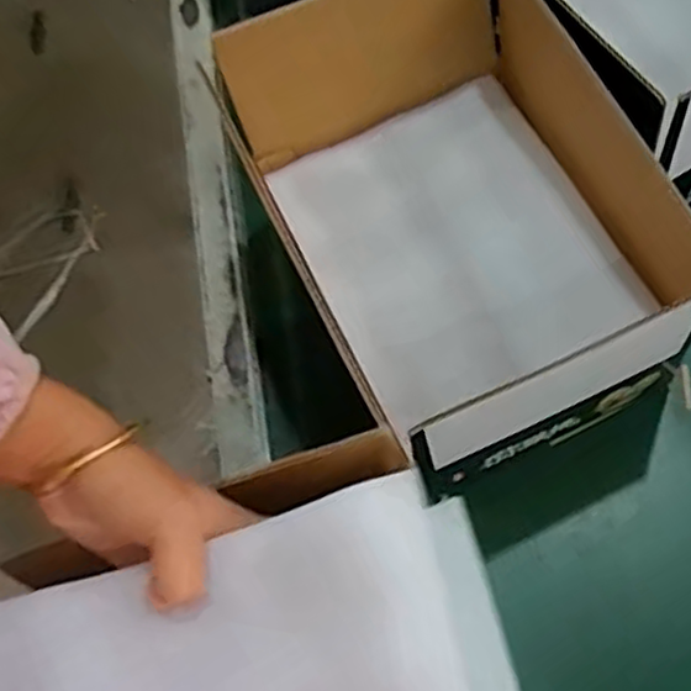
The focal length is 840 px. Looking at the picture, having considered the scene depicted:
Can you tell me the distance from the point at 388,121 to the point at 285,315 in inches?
7.20

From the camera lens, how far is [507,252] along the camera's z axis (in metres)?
0.637

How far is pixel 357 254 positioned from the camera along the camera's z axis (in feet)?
2.239

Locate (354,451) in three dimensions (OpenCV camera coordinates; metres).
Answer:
(0.007, 0.058, 0.464)

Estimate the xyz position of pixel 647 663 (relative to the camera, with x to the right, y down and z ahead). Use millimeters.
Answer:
(229, 244, 597)

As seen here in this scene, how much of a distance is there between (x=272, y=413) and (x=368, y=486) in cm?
32.8

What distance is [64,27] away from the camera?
1.965 metres

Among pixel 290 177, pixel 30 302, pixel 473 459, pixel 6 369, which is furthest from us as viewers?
pixel 30 302

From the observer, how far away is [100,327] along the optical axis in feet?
5.586

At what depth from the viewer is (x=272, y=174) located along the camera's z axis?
28.12 inches

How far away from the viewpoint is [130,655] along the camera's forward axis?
39.1 centimetres

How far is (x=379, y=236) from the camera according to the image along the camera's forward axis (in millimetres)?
682

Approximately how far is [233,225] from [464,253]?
0.232 meters

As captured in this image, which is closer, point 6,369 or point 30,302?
point 6,369

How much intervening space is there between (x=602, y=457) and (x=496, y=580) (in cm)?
13.0

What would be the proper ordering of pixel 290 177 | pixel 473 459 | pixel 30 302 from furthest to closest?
pixel 30 302 > pixel 290 177 > pixel 473 459

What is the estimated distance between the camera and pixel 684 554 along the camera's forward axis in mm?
614

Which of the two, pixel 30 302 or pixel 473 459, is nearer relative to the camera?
pixel 473 459

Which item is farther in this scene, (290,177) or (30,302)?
(30,302)

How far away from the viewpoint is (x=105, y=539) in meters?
0.430

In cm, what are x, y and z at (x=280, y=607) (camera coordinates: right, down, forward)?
(-2.7, 11.9, 38.6)

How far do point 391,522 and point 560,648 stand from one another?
0.301 meters

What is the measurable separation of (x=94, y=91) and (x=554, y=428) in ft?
5.492
